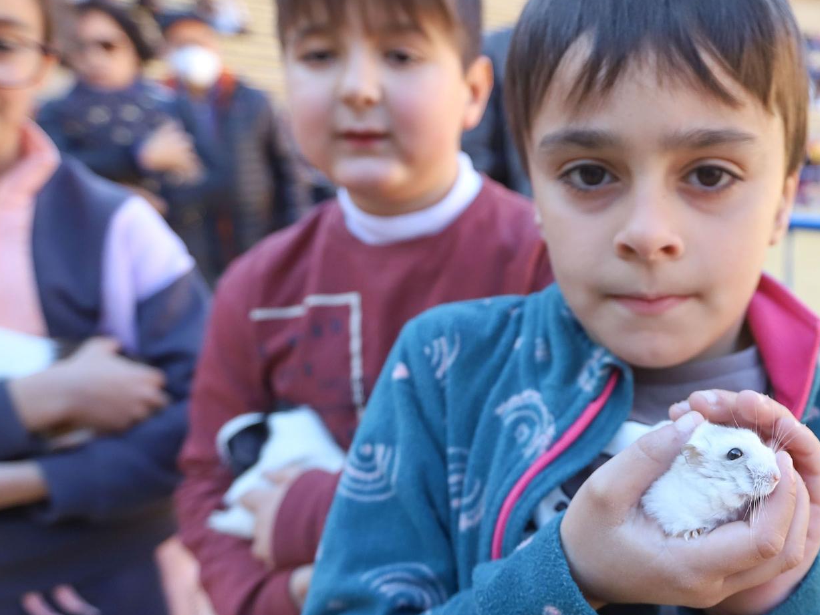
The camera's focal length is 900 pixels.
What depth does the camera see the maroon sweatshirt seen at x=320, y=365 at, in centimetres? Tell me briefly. About 72.1 centimeters from the camera.
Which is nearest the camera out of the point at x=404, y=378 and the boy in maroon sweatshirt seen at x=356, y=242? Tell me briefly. Should be the point at x=404, y=378.
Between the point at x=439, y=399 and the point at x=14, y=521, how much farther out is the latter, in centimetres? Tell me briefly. Just about 17.6 centimeters.
